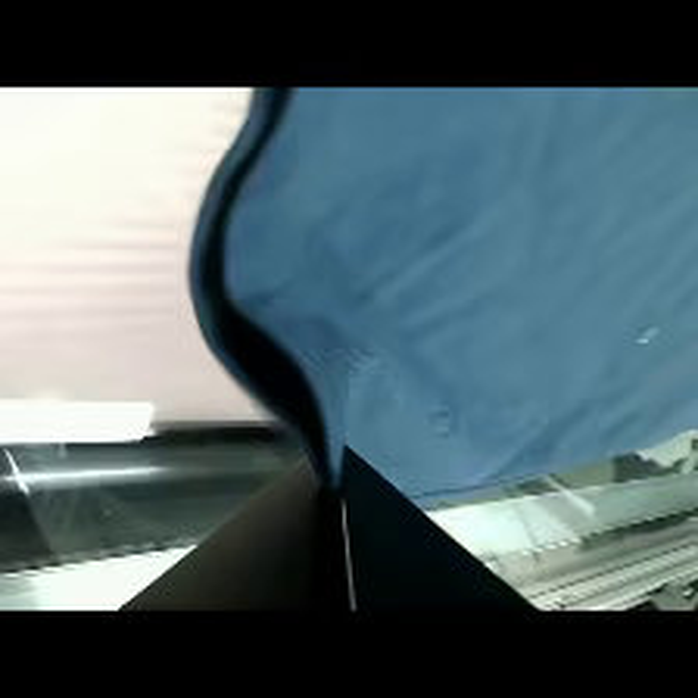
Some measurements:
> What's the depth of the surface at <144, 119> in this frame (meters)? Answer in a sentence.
The surface at <144, 119> sits 0.142 meters from the camera.
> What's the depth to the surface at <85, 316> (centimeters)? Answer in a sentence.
From the viewpoint of this photo, the surface at <85, 316> is 16.3 centimeters away.
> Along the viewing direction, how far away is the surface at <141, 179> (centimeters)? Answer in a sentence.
The depth of the surface at <141, 179> is 15.0 centimeters.
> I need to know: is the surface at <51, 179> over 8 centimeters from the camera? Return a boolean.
True
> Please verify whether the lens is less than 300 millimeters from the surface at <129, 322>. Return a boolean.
True
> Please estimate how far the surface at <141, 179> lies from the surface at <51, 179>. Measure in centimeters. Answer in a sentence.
As the crow flies, the surface at <141, 179> to the surface at <51, 179> is 1.8 centimeters.
